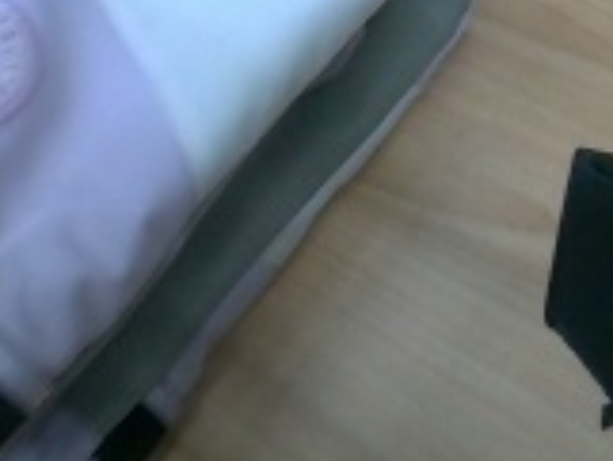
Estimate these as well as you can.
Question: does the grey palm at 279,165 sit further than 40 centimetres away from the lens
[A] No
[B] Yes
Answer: A

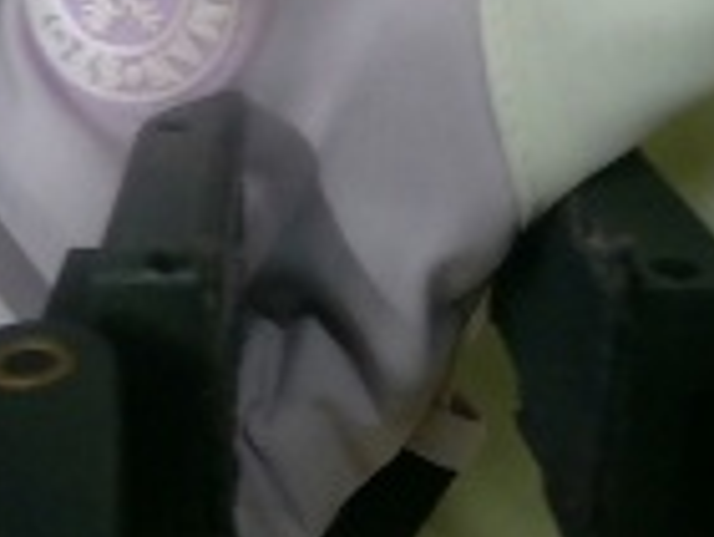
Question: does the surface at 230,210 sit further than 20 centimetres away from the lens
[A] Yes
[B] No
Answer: B

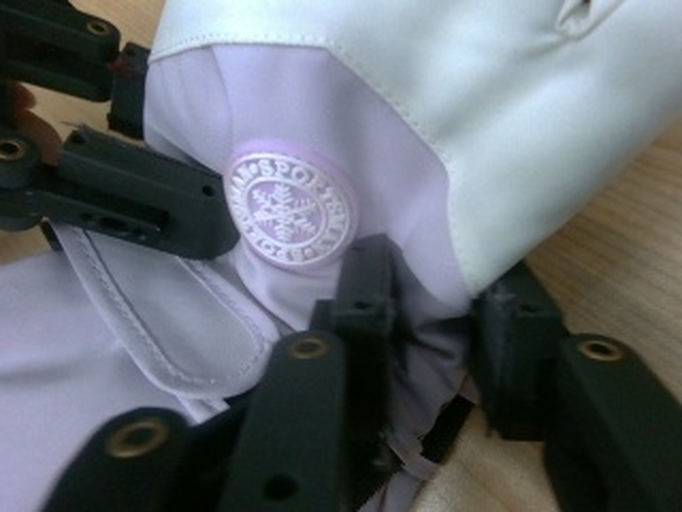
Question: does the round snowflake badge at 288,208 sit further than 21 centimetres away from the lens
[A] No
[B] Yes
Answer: A

